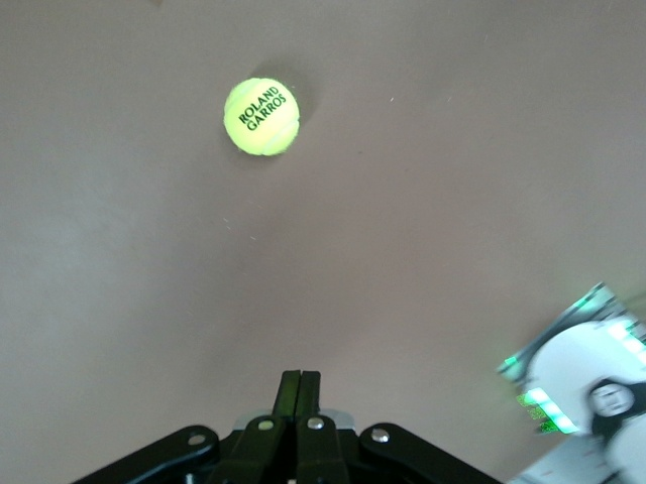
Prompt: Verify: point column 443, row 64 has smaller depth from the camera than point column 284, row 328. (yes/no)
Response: yes

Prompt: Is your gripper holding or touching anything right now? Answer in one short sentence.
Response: No, the gripper's fingers are closed together with nothing visible between them.

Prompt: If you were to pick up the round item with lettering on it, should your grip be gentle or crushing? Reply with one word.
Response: Gentle

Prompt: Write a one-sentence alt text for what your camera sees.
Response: A yellow-green tennis ball sits on a plain grey-brown surface, with a black gripper at the bottom and a white device with green lights at the lower right.

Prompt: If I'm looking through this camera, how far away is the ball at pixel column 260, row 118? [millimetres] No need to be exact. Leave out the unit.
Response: 333

